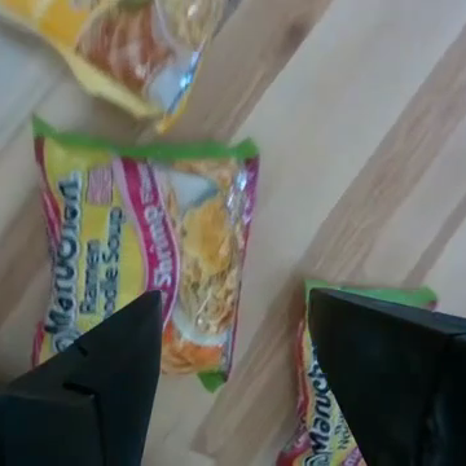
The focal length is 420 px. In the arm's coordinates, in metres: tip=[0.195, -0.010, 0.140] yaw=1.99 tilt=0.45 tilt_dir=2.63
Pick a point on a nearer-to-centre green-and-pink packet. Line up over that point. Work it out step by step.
Nearer-to-centre green-and-pink packet: pixel (148, 259)
Where the gripper would land: (147, 261)
Gap right in the picture ≈ -0.001 m
Gap up in the picture ≈ 0.000 m
Picture right, in the arm's axes = (cos(yaw), sin(yaw)) = (cos(1.99), sin(1.99)) = (-0.407, 0.913)
Picture up, in the arm's axes = (-sin(yaw), cos(yaw)) = (-0.913, -0.407)
Move = gap right * picture right + gap up * picture up = -0.001 * (-0.407, 0.913) + 0.000 * (-0.913, -0.407) = (0.000, -0.001) m
Target = tip + move = (0.195, -0.010) + (0.000, -0.001) = (0.195, -0.011) m
Distance to move = sqrt(0.000^2 + (-0.001)^2) = 0.001 m
Already lined up (within 0.02 m)? 0.001 < 0.02, so yes
